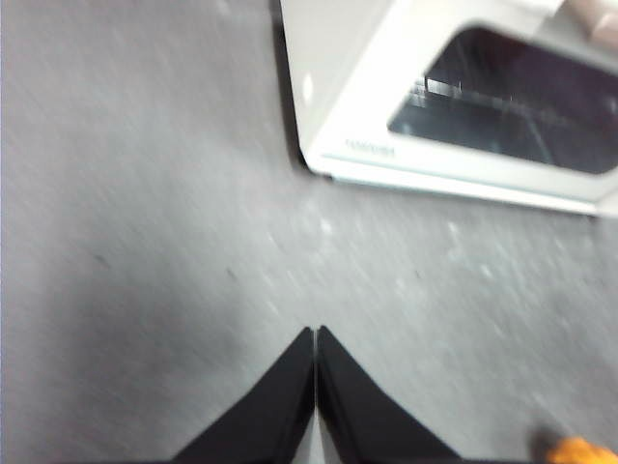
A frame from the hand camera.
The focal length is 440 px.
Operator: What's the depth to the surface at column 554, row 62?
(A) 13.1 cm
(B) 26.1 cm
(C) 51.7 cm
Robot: (B)
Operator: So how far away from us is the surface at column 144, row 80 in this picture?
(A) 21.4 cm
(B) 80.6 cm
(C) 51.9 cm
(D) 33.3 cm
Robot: (D)
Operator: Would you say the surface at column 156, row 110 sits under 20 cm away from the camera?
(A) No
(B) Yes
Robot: (A)
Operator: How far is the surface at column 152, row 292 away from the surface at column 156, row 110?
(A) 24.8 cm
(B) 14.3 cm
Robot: (B)
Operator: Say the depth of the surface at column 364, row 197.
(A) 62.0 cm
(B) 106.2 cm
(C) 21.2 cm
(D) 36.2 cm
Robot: (D)
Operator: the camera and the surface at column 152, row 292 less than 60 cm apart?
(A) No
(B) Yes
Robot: (B)
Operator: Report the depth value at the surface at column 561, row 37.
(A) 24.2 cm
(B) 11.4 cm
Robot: (A)
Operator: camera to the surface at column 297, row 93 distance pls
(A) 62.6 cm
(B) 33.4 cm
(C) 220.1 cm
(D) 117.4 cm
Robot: (B)
